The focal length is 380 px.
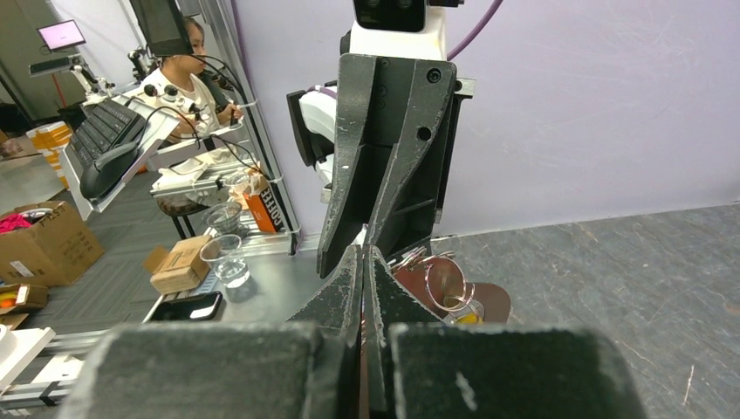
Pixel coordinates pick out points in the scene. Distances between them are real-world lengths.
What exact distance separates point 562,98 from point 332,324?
0.791 metres

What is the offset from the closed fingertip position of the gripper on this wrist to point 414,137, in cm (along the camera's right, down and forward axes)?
(2.5, -5.5, 4.3)

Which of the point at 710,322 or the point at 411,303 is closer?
the point at 411,303

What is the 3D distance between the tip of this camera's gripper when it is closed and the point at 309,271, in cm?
70.4

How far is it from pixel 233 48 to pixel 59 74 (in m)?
4.722

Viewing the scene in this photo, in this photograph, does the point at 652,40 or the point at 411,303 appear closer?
the point at 411,303

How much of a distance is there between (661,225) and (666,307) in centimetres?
22.8

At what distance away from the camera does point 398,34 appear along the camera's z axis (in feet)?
0.715

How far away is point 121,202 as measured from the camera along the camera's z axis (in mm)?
3465

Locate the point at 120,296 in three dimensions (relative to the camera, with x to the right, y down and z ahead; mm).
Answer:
(-1473, 512, 2216)

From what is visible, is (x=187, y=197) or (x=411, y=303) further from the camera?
(x=187, y=197)

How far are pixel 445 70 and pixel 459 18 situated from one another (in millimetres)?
548

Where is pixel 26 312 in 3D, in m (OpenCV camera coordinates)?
(-2.014, 0.604, 2.195)

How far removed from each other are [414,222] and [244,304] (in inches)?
25.89

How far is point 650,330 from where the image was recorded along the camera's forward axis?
22.04 inches

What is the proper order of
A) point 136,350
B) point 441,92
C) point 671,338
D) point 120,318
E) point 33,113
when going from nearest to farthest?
point 136,350
point 441,92
point 671,338
point 120,318
point 33,113

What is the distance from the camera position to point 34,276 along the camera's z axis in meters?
2.411

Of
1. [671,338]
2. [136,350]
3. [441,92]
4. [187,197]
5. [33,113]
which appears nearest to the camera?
[136,350]

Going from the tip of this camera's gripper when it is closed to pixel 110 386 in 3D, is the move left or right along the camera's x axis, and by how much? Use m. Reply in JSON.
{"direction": "left", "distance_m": 0.019}

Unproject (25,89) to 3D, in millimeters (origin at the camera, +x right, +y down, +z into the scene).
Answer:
(-3831, -1351, 4167)

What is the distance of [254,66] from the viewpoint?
73.4 centimetres

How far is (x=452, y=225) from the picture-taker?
2.979ft

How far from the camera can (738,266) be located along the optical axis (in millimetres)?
625

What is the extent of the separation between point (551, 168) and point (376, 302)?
0.826 metres

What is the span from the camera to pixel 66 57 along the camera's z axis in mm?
3676

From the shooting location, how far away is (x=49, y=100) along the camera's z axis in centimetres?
419.8

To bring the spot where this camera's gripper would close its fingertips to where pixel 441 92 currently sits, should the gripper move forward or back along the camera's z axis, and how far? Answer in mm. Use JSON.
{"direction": "forward", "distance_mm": 47}
